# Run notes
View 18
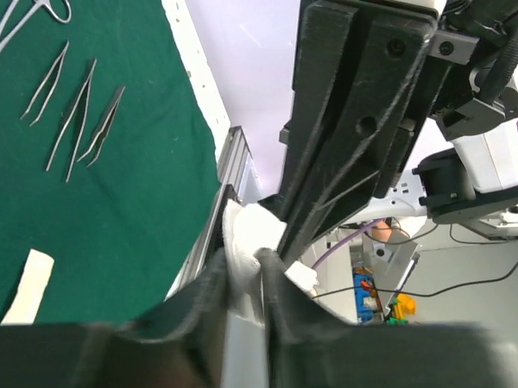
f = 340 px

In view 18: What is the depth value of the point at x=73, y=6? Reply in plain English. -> Along the camera's viewing axis, the point at x=73, y=6 is 33.3 centimeters out.
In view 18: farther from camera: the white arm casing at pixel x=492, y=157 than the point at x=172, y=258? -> nope
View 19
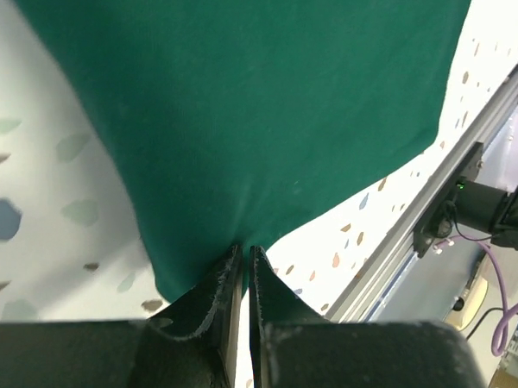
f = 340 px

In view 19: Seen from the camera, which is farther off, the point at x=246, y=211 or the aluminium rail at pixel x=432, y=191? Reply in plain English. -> Of the point at x=246, y=211 and the aluminium rail at pixel x=432, y=191, the one farther from the camera is the aluminium rail at pixel x=432, y=191.
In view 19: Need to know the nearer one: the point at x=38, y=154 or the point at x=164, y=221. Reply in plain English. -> Between the point at x=38, y=154 and the point at x=164, y=221, the one more in the foreground is the point at x=38, y=154.
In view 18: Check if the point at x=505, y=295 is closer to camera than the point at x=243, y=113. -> nope
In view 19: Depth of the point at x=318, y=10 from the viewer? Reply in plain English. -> The point at x=318, y=10 has a depth from the camera of 14.5 centimeters.
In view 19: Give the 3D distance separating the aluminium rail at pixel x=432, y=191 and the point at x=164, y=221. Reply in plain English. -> A straight line from the aluminium rail at pixel x=432, y=191 to the point at x=164, y=221 would be 39.6 centimeters long.
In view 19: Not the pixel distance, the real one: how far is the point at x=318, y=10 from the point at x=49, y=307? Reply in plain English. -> The vector from the point at x=318, y=10 to the point at x=49, y=307 has a length of 16.9 centimeters.
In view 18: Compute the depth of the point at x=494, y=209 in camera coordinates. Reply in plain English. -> The depth at the point at x=494, y=209 is 43.0 centimeters.
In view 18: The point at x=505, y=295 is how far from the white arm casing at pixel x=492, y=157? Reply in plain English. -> From the white arm casing at pixel x=492, y=157 to the point at x=505, y=295 it is 274.6 centimeters.
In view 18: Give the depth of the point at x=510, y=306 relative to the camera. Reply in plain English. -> The distance between the camera and the point at x=510, y=306 comes out to 240.3 centimeters.
